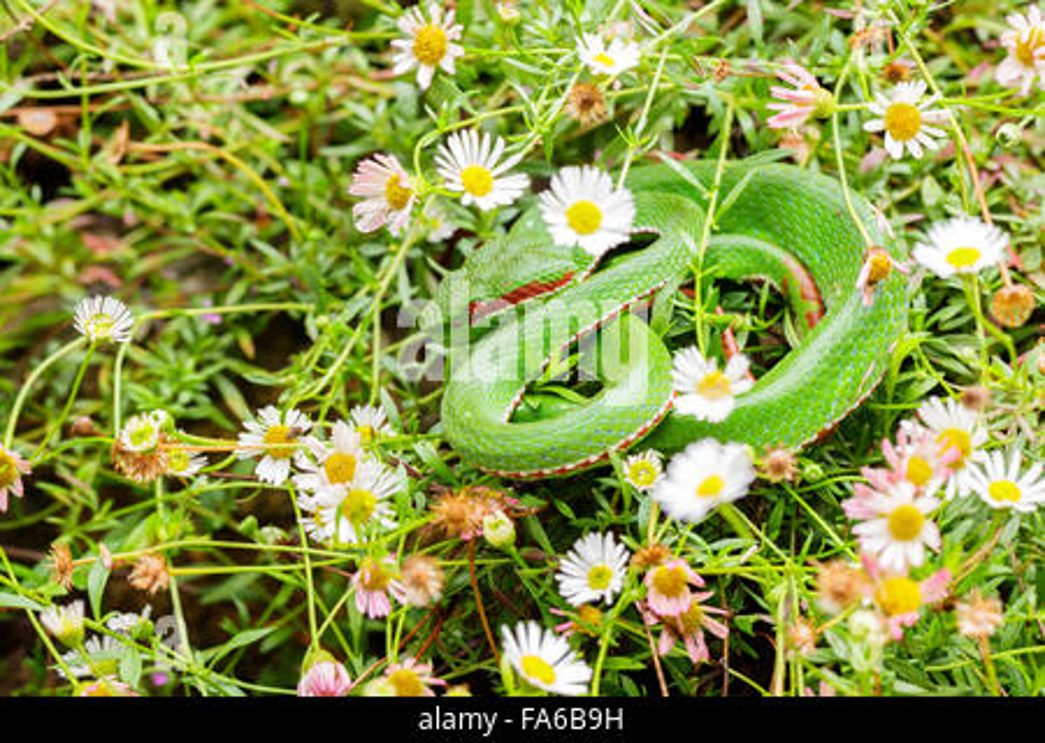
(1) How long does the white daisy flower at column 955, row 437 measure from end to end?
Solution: around 1.9cm
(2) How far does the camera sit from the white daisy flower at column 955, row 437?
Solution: around 28.8cm
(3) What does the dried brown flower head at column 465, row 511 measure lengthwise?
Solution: around 1.5cm
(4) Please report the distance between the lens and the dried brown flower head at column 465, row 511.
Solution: around 29.5cm
